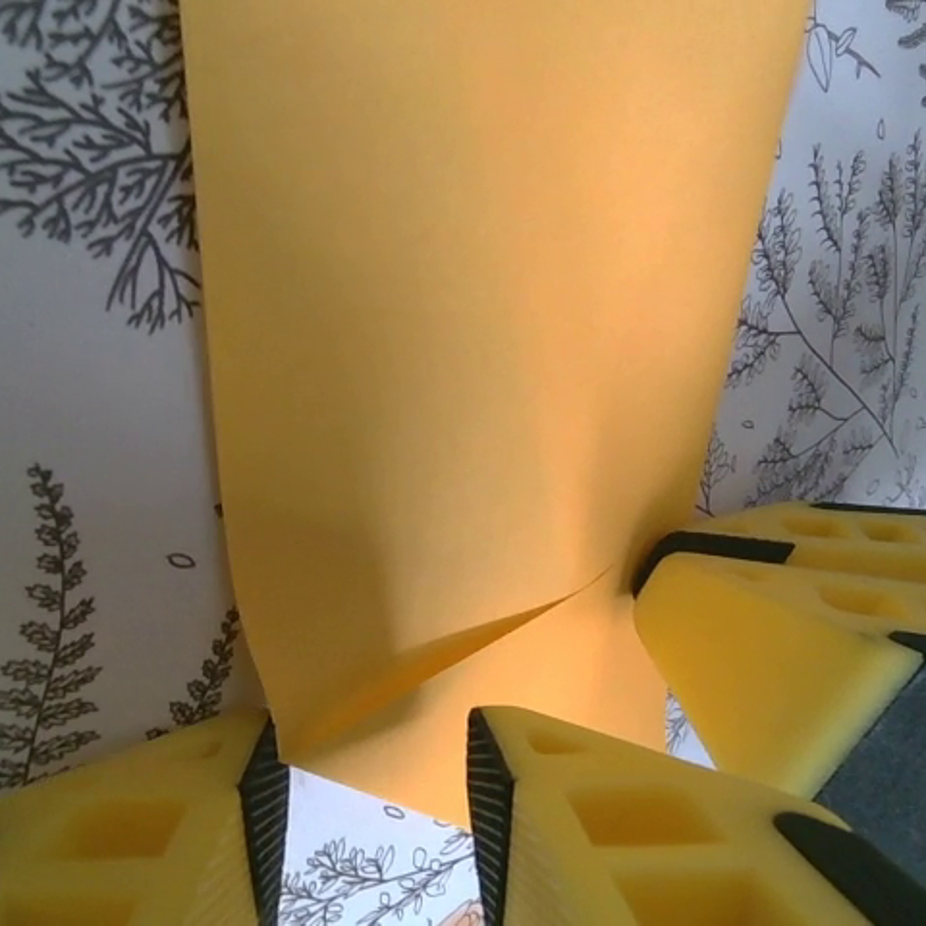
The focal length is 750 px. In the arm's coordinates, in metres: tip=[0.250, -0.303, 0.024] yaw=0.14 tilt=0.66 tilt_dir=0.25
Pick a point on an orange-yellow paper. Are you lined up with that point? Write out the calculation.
Orange-yellow paper: pixel (479, 213)
Going straight down, the gripper lands at: (350, 715)
Error right in the picture ~ 0.021 m
Error up in the picture ~ 0.062 m
Picture right, in the arm's axes = (cos(yaw), sin(yaw)) = (cos(0.14), sin(0.14)) = (0.990, 0.140)
Picture up, in the arm's axes = (-sin(yaw), cos(yaw)) = (-0.140, 0.990)
Move = error right * picture right + error up * picture up = 0.021 * (0.990, 0.140) + 0.062 * (-0.140, 0.990) = (0.012, 0.064) m
Goal = tip + move = (0.250, -0.303) + (0.012, 0.064) = (0.262, -0.239) m
Distance to move = sqrt(0.012**2 + 0.064**2) = 0.065 m
Lined up (within 0.02 m)? 0.065 >= 0.02, so no
